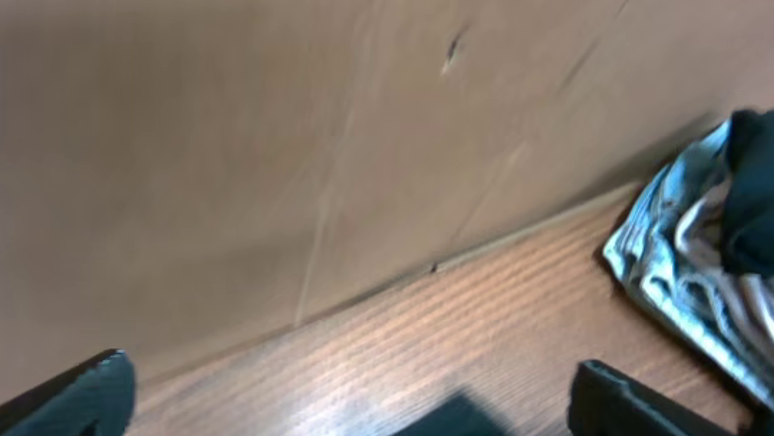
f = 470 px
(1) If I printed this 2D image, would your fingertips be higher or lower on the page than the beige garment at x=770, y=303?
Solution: In the 2D image, the fingertips appear lower than the beige garment at x=770, y=303.
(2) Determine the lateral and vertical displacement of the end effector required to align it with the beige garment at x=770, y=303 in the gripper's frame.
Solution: The alignment correction needed for the beige garment at x=770, y=303 in the tool frame is 28.3 centimetres right and 12.2 centimetres down.
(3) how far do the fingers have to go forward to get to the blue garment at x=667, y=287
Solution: The forward distance from the fingertips along the tool axis to the blue garment at x=667, y=287 is 22.6 centimetres.
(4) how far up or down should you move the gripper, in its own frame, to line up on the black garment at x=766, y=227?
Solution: The up/down offset of the black garment at x=766, y=227 from the tool axis, in gripper coordinates, is 7.1 centimetres down.
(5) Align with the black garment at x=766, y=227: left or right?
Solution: The lateral correction needed for the black garment at x=766, y=227 is to the right.
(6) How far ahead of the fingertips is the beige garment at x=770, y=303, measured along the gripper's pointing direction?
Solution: In the gripper's forward direction, the gap from the tips to the beige garment at x=770, y=303 measures 18.4 centimetres.
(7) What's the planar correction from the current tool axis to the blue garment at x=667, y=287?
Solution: The alignment correction needed for the blue garment at x=667, y=287 in the end effector's frame is 24.2 centimetres right and 13.8 centimetres down.
